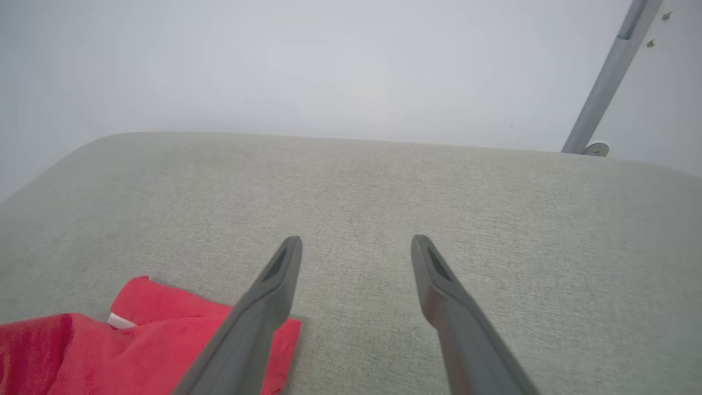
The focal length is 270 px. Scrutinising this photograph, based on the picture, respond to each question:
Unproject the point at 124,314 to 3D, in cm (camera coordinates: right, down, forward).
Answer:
(-19.5, 10.3, 22.6)

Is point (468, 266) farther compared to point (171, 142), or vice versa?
point (171, 142)

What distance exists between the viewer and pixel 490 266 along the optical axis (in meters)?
0.239

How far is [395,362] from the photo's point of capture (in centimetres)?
19.4

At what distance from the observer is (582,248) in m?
0.245

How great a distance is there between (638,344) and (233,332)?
0.279 meters

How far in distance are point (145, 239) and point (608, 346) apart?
1.462 ft

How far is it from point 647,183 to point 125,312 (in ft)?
1.868

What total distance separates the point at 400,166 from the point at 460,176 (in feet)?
0.253

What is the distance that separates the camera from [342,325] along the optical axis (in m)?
0.215

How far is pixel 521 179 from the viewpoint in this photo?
0.324m

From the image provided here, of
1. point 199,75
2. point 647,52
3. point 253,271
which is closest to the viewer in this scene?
point 253,271

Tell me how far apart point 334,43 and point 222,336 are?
51.7 cm

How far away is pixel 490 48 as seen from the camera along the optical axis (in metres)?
0.434

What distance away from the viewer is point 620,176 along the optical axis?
320 millimetres

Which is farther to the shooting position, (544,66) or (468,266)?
(544,66)

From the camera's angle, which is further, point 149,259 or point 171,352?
point 149,259

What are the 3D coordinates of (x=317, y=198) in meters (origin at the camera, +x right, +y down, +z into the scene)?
(-0.039, 0.004, 0.321)

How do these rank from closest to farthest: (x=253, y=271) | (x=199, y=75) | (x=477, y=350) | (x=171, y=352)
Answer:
(x=477, y=350) < (x=171, y=352) < (x=253, y=271) < (x=199, y=75)

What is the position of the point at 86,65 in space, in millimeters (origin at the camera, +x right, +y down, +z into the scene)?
(-648, -321, 631)

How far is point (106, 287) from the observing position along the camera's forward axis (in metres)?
0.268

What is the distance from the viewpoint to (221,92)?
1.963ft

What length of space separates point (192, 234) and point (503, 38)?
526mm
